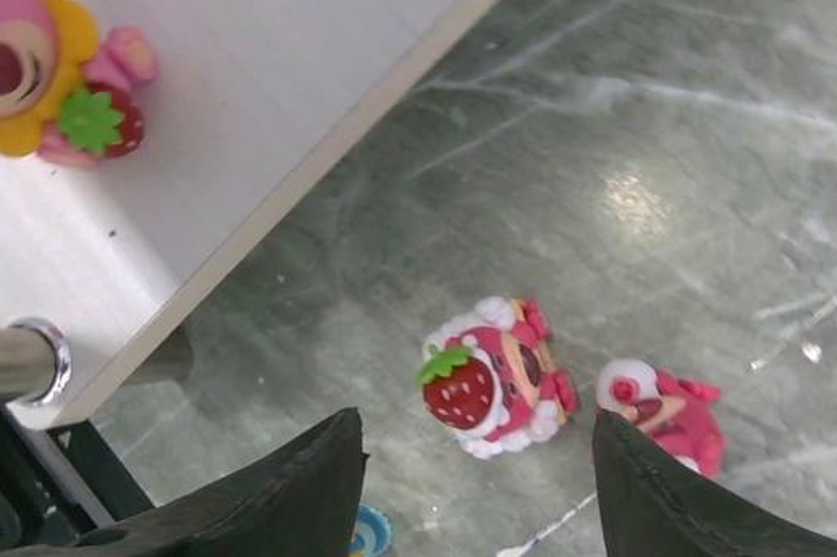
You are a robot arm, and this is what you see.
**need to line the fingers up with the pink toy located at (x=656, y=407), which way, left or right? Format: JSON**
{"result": "right"}

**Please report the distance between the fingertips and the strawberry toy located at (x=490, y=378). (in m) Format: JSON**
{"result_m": 0.040}

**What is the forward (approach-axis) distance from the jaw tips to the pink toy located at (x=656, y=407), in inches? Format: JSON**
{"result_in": 1.2}

